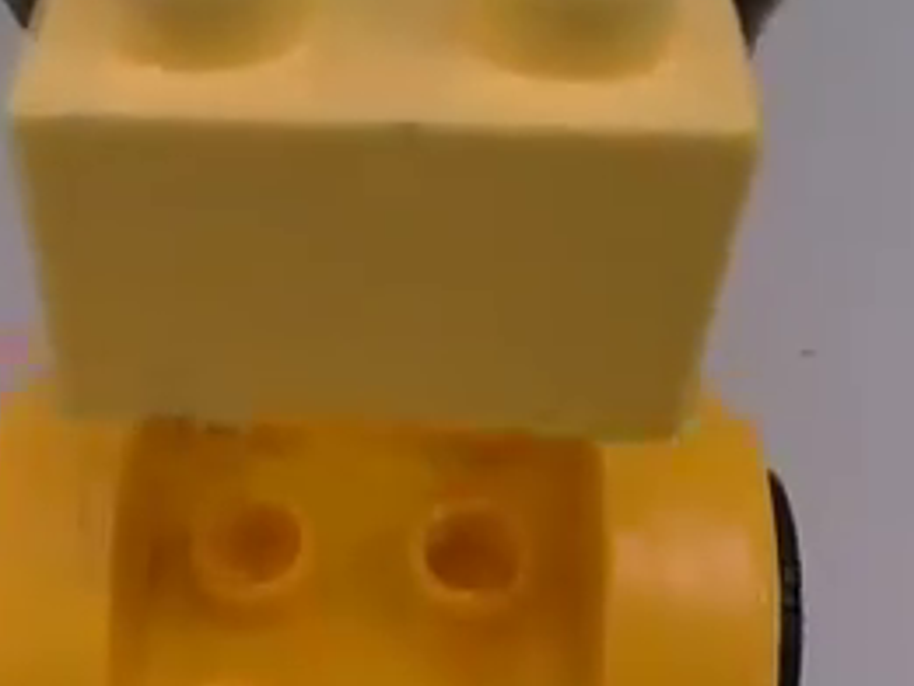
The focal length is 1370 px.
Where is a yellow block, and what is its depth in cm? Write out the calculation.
Location: (386, 99)
Endpoints: (24, 63), (755, 97)
Size in the image = √((755 - 24)² + (97 - 63)²) = 732 px
True size ≈ 3.3 cm
Distance = focal length × true size / size in the image = 1370 × 3.3 / 732 = 6.2 cm
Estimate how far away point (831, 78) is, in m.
0.17
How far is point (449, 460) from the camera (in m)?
0.10
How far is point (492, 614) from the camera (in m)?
0.10
